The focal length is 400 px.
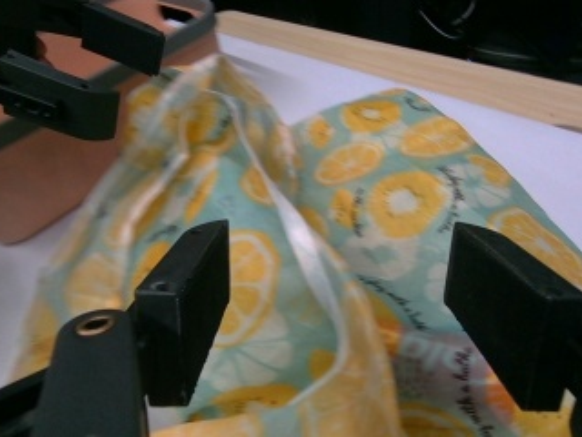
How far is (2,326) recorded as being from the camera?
265mm

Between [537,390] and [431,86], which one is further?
[431,86]

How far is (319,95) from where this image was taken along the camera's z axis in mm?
376

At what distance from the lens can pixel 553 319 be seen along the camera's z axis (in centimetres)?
6.5

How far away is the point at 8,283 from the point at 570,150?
1.345 feet

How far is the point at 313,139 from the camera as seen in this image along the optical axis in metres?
0.319

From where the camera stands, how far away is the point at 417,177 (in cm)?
24.2

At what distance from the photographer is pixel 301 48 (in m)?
0.477

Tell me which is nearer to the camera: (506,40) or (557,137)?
(557,137)

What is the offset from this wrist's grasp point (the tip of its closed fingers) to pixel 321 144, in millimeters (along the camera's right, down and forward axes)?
(13, -65, 201)

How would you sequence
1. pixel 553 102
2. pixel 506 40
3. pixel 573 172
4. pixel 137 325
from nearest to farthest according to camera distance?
pixel 137 325, pixel 573 172, pixel 553 102, pixel 506 40

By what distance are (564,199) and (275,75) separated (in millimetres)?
294

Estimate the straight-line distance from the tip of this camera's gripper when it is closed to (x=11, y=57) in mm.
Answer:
141

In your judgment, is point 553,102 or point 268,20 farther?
point 268,20

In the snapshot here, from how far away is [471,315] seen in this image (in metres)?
0.088

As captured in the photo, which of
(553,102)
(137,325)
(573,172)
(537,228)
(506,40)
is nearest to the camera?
(137,325)

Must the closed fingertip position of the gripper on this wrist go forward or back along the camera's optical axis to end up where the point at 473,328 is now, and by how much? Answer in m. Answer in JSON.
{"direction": "back", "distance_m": 0.024}

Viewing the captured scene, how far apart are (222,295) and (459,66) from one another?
1.313 feet

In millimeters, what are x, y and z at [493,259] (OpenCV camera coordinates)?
(42, 8, 81)

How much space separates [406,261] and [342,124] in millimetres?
152

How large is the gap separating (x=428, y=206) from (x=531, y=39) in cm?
152.1

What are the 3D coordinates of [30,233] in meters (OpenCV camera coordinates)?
(-0.208, 0.012, 0.317)

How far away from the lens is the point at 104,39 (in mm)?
212

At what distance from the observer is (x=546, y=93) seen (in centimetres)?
34.5

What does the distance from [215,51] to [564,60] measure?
4.653 feet

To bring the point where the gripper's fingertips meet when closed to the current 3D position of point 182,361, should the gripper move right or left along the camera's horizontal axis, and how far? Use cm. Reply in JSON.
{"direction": "left", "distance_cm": 2.9}

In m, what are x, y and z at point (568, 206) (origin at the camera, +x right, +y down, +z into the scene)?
(0.168, -0.007, 0.234)
